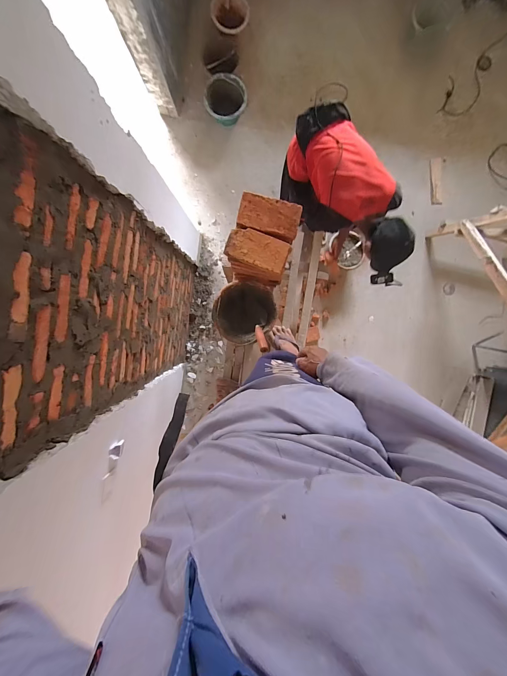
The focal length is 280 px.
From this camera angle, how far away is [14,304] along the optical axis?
1.882 feet

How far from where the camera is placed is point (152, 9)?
4.607 feet

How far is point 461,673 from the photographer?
0.11 meters

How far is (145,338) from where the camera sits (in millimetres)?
1319

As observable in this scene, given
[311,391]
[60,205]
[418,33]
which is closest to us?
[311,391]

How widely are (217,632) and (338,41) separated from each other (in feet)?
8.54

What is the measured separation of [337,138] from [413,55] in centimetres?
129.9

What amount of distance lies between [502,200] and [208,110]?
80.90 inches

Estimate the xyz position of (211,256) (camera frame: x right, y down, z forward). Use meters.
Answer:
(-0.308, -0.592, 2.065)

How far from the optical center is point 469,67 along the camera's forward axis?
172.4 cm

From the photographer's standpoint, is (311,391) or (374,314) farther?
(374,314)

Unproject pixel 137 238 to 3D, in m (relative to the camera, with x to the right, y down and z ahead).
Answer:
(-0.437, -0.377, 1.071)

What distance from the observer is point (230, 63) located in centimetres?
172.0

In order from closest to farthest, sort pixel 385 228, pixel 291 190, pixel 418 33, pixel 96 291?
pixel 96 291 < pixel 385 228 < pixel 291 190 < pixel 418 33

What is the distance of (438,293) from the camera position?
2008 millimetres

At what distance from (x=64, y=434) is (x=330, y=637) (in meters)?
0.87

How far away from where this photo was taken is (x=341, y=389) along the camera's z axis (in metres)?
0.49

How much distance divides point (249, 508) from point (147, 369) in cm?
127.6

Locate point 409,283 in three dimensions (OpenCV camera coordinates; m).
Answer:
(1.096, -0.383, 1.999)

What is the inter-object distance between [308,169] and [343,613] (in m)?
1.39

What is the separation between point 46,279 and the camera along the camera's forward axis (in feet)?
2.15

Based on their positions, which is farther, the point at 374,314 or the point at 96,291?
the point at 374,314

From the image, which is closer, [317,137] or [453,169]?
[317,137]
